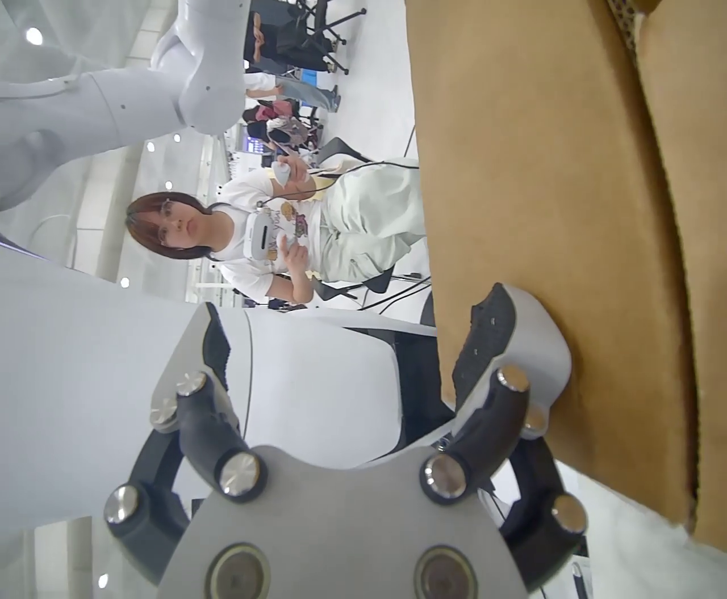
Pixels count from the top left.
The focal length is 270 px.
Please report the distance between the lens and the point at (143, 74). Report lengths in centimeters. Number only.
32.8

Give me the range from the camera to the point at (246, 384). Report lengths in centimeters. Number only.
25.8

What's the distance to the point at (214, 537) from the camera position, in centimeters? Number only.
4.7

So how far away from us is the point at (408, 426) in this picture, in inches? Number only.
13.4

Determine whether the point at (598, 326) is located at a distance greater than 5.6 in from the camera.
no

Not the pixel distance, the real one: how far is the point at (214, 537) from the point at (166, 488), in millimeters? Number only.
31

